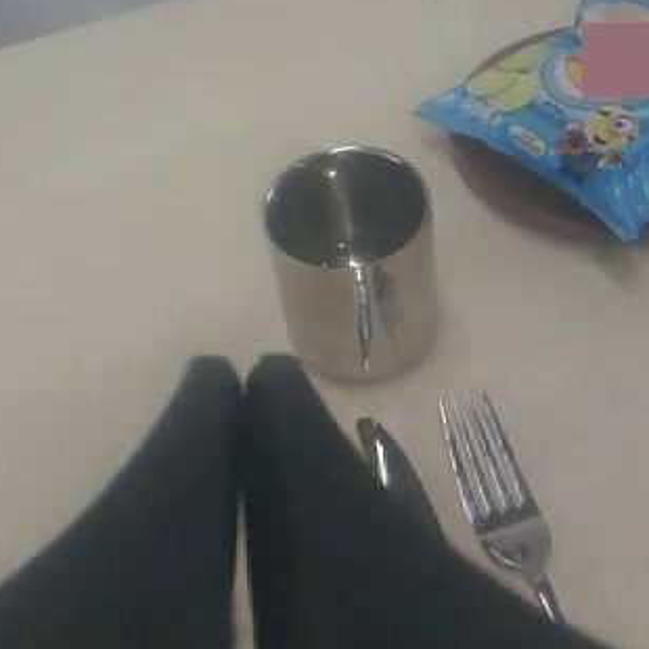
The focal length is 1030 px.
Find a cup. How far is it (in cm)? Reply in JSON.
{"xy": [348, 227], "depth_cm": 44.4}
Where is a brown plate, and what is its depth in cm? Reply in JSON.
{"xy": [493, 174], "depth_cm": 49.7}
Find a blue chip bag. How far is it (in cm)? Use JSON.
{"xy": [622, 158], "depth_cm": 44.4}
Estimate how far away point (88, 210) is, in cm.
55.8
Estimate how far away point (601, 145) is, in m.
0.45
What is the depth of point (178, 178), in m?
0.56
